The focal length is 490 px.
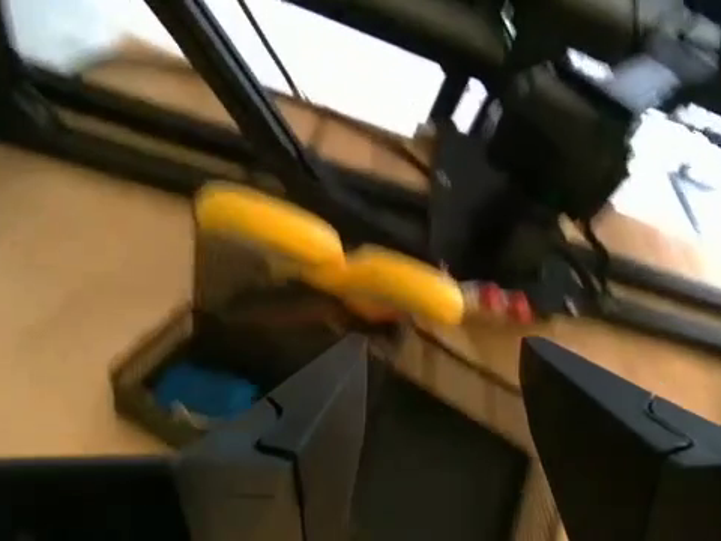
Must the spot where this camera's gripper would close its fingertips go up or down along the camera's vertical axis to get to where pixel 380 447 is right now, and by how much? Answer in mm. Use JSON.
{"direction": "down", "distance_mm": 77}

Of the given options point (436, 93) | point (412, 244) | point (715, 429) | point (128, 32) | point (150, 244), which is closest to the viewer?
point (715, 429)

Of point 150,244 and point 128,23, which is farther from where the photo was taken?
point 128,23

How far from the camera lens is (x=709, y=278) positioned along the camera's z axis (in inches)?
18.45

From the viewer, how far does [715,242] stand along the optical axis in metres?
0.523

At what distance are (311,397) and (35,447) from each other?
21.2 cm

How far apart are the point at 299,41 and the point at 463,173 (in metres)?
0.265

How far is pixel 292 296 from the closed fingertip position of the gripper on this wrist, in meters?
0.126

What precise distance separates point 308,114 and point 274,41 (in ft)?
0.436

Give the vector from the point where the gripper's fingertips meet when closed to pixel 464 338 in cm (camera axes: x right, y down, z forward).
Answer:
(5.2, 2.9, 22.5)

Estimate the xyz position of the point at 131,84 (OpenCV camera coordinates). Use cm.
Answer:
(-18.3, -14.9, 40.7)

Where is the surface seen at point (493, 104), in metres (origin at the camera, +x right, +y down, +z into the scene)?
(0.162, -0.202, 0.580)

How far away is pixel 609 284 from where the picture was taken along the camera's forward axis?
1.320 feet

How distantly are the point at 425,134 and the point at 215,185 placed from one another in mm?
223

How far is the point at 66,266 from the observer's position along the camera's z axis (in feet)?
0.950

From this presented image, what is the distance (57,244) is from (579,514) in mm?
311

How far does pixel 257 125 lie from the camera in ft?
0.968

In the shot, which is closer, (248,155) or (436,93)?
(248,155)

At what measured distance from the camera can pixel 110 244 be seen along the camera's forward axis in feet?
1.010

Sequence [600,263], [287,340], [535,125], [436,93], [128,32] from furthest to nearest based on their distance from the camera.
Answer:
1. [436,93]
2. [128,32]
3. [600,263]
4. [535,125]
5. [287,340]

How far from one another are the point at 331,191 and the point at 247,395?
0.481ft

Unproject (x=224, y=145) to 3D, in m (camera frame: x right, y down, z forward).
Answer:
(-0.100, -0.093, 0.370)

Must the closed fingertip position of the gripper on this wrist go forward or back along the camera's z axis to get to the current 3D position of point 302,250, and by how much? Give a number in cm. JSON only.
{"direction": "forward", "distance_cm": 7.5}

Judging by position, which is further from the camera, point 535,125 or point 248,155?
point 248,155

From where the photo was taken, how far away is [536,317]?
36.6cm

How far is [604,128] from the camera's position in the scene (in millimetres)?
268

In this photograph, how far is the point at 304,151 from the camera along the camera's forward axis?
315 mm
